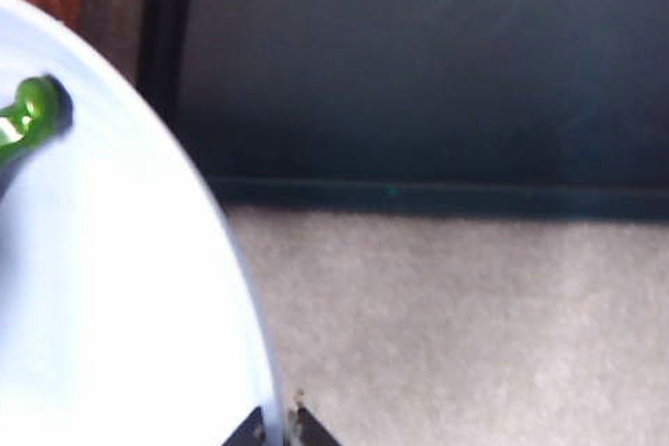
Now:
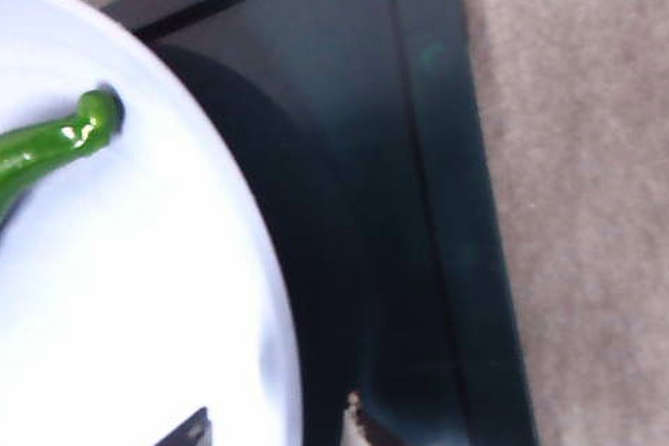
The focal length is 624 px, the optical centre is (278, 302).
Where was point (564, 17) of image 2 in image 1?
out of view
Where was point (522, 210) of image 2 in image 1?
out of view
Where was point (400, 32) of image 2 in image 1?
out of view
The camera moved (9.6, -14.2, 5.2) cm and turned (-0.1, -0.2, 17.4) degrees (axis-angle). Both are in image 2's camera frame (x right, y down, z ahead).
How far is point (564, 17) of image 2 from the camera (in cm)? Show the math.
Match in image 1: out of view, so can't triangulate
Depth ≈ 12.4 cm
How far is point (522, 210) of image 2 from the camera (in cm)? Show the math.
Match in image 1: out of view, so can't triangulate
Depth ≈ 13.2 cm
